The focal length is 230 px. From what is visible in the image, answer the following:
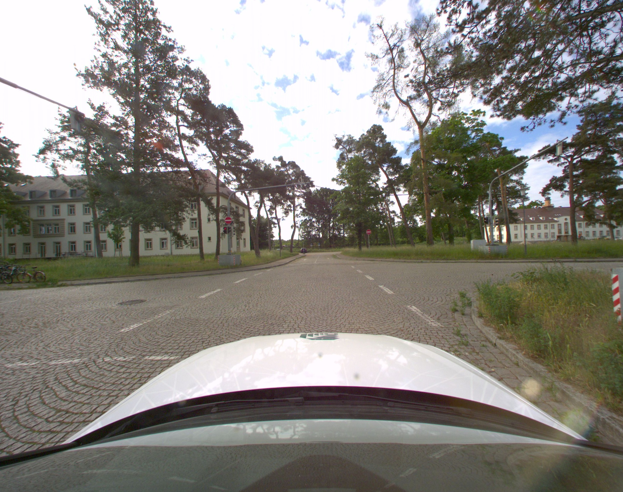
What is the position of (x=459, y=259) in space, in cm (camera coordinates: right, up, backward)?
(1217, -122, -1970)

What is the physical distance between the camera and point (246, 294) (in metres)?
7.82

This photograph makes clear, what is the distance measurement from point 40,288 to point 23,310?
672cm

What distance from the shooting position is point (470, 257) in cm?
1948

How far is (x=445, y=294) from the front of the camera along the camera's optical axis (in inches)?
274

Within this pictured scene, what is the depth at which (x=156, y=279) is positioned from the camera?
1386 centimetres

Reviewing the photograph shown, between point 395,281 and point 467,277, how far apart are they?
3180mm

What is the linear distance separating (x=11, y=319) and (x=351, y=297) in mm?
9072

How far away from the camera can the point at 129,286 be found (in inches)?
428

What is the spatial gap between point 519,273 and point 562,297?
451 cm

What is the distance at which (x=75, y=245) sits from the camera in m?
44.3

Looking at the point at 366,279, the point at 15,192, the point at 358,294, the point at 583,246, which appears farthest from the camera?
the point at 15,192

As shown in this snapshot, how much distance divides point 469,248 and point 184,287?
70.8 feet

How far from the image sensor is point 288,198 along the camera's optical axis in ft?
91.9

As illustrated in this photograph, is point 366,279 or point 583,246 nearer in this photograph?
point 366,279

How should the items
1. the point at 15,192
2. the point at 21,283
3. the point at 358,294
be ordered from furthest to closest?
the point at 15,192
the point at 21,283
the point at 358,294

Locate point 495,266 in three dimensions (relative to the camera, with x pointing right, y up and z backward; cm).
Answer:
(1066, -129, -1387)

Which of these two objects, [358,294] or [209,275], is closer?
[358,294]

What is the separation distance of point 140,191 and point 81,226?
41.7 meters

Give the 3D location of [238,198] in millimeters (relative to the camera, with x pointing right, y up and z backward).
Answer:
(-18835, 11020, -56456)

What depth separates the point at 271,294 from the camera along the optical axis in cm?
773

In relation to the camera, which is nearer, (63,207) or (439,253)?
(439,253)

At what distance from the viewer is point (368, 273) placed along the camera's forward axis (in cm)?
1249
